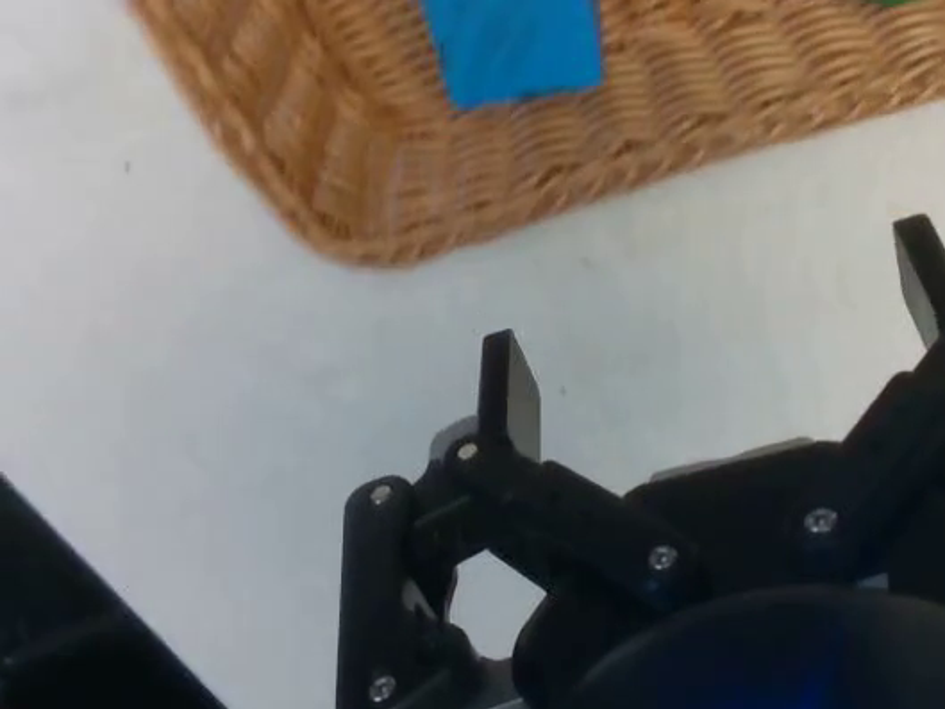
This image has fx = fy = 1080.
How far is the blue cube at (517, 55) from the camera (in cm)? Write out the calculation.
Actual span ~ 4.9 cm
Edges: (438, 55), (599, 55)
Span in pixels = 599 - 438 = 161 px
Distance = focal length * actual span / span in pixels = 1080 * 4.9 / 161 = 32.9 cm
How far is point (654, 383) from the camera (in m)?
0.499
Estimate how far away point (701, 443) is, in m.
0.521
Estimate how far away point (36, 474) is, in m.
0.555
